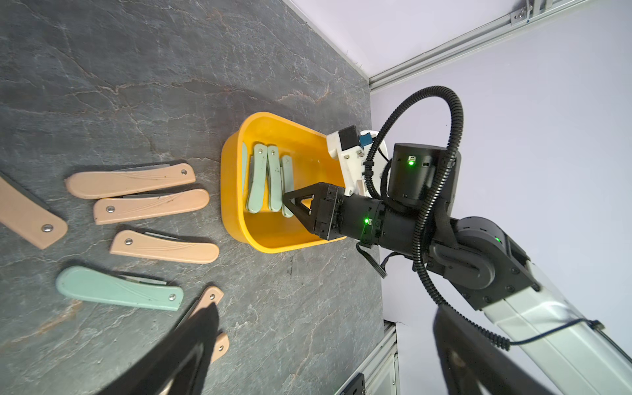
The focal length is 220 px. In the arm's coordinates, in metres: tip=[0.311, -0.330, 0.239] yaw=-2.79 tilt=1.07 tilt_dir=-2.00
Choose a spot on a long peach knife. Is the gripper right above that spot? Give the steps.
Long peach knife: pixel (86, 184)
Going straight down, the gripper lands at: (149, 276)
Gap right in the picture ≈ -0.057 m
Gap up in the picture ≈ 0.077 m
Picture right, in the arm's axes = (cos(yaw), sin(yaw)) = (cos(-2.79), sin(-2.79)) = (-0.939, -0.344)
Picture up, in the arm's axes = (-sin(yaw), cos(yaw)) = (0.344, -0.939)
Move = gap right × picture right + gap up × picture up = -0.057 × (-0.939, -0.344) + 0.077 × (0.344, -0.939) = (0.080, -0.053) m
Goal = tip + move = (0.311, -0.330) + (0.080, -0.053) = (0.391, -0.383) m
Length of the move = √(0.080² + (-0.053)²) = 0.096 m
Lined up (within 0.02 m)? 0.096 ≥ 0.02, so no
